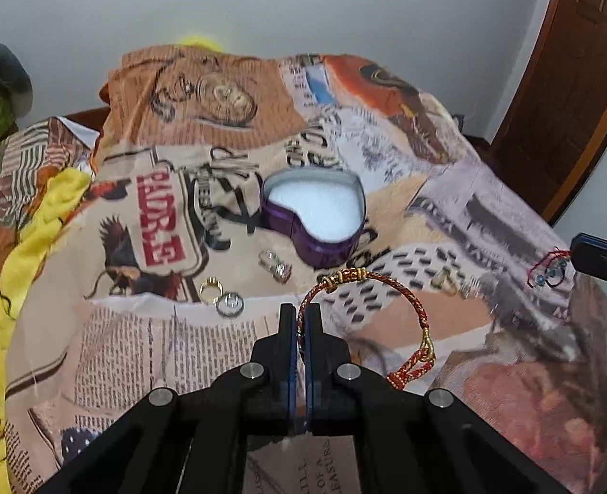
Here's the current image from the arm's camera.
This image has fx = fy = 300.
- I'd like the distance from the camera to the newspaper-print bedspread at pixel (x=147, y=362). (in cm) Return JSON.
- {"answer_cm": 17.4}
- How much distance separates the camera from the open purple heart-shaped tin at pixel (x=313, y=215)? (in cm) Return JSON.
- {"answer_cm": 26.4}
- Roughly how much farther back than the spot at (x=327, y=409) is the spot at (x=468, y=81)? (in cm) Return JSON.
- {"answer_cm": 142.4}
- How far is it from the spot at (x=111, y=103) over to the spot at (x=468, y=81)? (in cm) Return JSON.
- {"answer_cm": 198.5}
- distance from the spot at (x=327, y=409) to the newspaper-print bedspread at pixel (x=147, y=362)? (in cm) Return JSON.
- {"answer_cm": 15.9}
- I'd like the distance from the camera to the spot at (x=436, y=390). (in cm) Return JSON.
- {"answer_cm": 7.0}
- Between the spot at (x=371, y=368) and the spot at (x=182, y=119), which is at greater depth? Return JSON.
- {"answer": "spot at (x=182, y=119)"}
